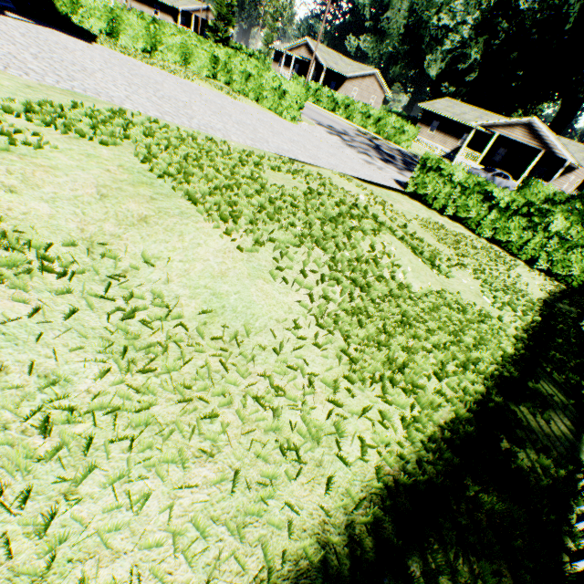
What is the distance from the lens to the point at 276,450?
1722 millimetres

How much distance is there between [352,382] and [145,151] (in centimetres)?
317

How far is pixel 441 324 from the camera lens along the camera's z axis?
141 inches

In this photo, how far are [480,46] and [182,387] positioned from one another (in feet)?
214

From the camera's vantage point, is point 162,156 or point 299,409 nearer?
point 299,409

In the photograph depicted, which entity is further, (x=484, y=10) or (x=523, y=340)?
(x=484, y=10)

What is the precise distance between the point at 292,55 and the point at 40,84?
59083 mm

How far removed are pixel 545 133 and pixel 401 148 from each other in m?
14.5

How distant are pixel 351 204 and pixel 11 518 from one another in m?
4.81

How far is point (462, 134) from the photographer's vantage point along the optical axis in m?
39.1

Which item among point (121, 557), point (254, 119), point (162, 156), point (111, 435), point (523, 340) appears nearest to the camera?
point (121, 557)

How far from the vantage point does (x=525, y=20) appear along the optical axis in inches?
1567

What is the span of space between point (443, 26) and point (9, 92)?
280 feet

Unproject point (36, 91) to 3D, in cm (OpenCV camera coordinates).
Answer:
(-363, -285, 415)

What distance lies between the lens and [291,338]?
2.48m

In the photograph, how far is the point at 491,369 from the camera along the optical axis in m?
3.15

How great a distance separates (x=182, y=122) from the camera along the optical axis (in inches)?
266

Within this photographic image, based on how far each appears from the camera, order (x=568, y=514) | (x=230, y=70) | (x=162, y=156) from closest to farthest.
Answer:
1. (x=568, y=514)
2. (x=162, y=156)
3. (x=230, y=70)

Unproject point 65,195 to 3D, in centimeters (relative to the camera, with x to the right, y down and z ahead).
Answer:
(-186, -79, 240)

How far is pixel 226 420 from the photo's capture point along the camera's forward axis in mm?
1769

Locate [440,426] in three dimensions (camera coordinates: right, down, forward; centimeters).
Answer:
(114, 104, 225)

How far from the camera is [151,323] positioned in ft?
6.81

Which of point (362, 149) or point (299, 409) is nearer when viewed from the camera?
point (299, 409)
